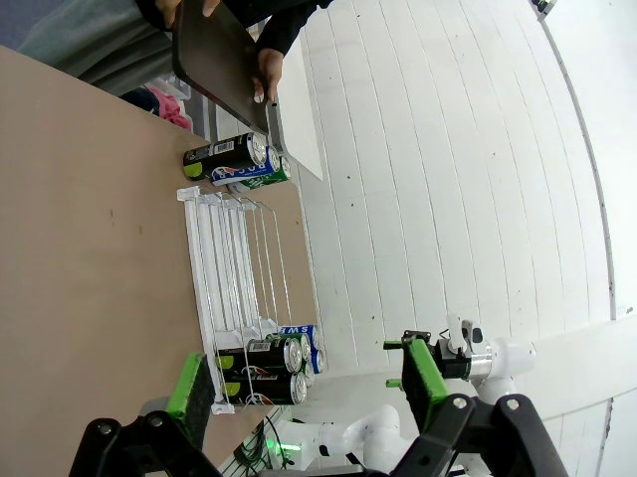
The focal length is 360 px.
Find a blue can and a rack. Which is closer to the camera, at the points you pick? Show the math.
Blue can: pixel (222, 176), depth ≈ 62.4 cm
Rack: pixel (233, 231), depth ≈ 71.5 cm
Comparison: 62.4 < 71.5
Closer: blue can
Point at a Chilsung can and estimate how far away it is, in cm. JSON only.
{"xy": [275, 390], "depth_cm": 53.3}
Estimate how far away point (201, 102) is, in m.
2.290
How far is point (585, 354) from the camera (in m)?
1.710
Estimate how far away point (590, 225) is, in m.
1.781
